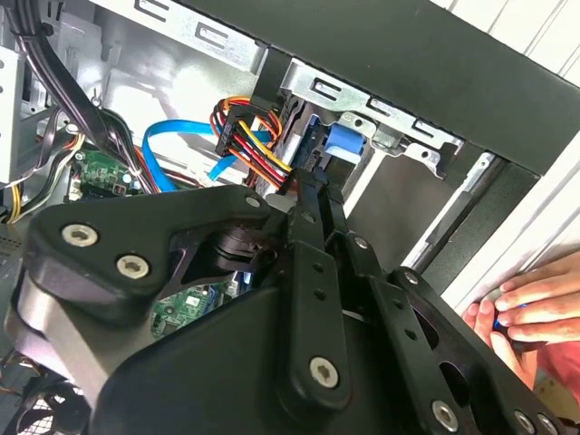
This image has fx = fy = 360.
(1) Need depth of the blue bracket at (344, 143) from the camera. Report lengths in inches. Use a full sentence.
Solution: The distance between the lens and the blue bracket at (344, 143) is 6.5 in.
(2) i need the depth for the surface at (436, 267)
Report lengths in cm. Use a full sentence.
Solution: The surface at (436, 267) lies at roughly 18.1 cm from the camera.
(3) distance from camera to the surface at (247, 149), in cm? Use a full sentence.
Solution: The camera sees the surface at (247, 149) at a depth of 16.8 cm.
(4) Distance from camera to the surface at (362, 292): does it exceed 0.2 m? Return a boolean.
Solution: false
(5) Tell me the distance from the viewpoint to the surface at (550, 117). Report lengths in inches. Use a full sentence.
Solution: Looking through the camera, the surface at (550, 117) is about 5.7 in away.
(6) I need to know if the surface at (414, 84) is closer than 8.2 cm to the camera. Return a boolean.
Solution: false
